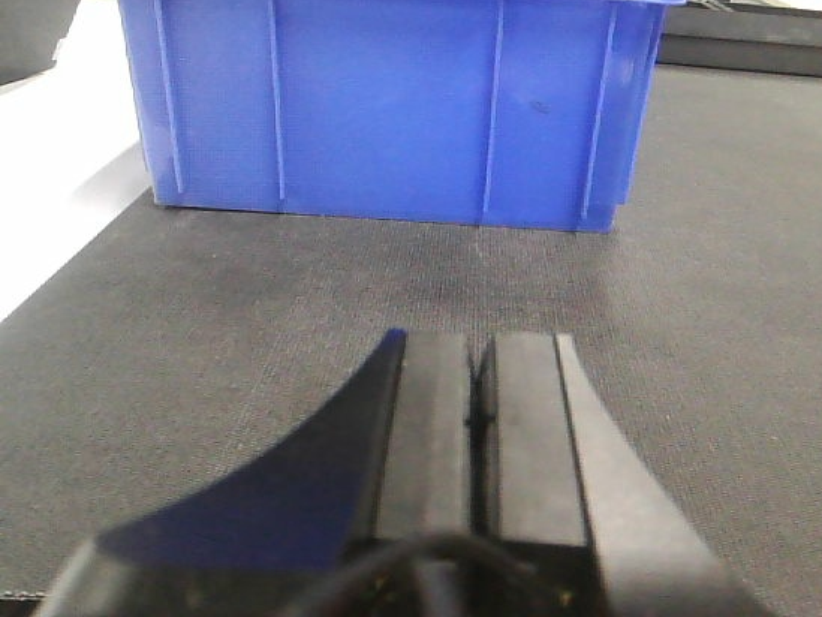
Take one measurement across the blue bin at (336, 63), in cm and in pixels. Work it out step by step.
Physical span ≈ 32.0 cm
Edge pixels: (128, 51), (648, 83)
Apparent span = √((648 − 128)² + (83 − 51)²) = 521 px
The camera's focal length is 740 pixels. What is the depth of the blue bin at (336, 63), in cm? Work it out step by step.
Depth = focal length × physical span / apparent span = 740 × 32.0 / 521 = 45.5 cm
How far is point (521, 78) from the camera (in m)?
0.46
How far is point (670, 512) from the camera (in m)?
0.08
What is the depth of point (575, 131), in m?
0.48
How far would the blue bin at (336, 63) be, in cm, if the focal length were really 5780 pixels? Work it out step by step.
Depth = focal length × physical span / apparent span = 5780 × 32.0 / 521 = 355.0 cm
